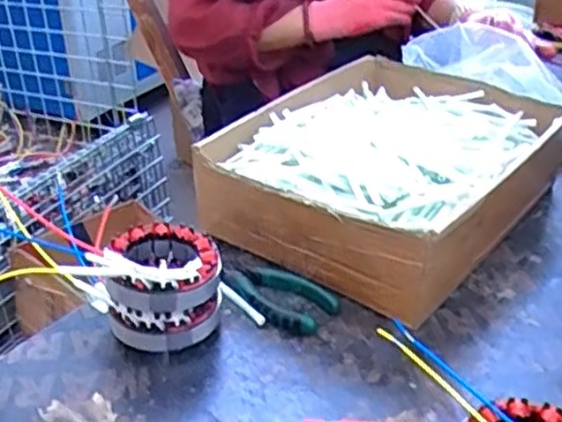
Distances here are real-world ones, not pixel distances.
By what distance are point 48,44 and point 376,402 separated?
1.218 m

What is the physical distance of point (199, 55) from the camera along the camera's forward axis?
42.97 inches

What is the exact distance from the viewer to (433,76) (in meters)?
0.813

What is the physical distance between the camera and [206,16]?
3.338ft

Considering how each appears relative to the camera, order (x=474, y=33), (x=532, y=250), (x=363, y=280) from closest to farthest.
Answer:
(x=363, y=280) < (x=532, y=250) < (x=474, y=33)

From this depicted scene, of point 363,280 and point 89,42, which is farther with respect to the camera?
point 89,42

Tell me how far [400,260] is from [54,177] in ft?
2.987

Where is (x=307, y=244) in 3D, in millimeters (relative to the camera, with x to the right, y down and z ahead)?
(22, 28, 587)

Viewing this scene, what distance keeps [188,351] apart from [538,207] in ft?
1.311

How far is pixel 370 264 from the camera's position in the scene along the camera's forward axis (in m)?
0.553

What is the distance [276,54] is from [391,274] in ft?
1.946

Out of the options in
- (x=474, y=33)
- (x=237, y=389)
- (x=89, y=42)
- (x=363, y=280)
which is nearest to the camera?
(x=237, y=389)

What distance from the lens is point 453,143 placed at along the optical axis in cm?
68.0

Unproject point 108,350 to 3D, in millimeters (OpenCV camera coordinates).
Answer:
(-132, 107, 536)

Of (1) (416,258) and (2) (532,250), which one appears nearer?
(1) (416,258)

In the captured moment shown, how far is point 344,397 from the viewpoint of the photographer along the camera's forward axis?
0.500 meters

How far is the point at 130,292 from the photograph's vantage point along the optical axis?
0.507 meters

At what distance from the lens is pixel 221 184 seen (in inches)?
24.59

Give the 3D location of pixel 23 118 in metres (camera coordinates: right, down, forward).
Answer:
(-0.589, -0.211, 1.597)

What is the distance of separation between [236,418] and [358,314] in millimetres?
145

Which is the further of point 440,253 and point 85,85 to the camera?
point 85,85

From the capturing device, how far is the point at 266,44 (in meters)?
1.003

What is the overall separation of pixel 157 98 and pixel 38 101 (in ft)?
1.998
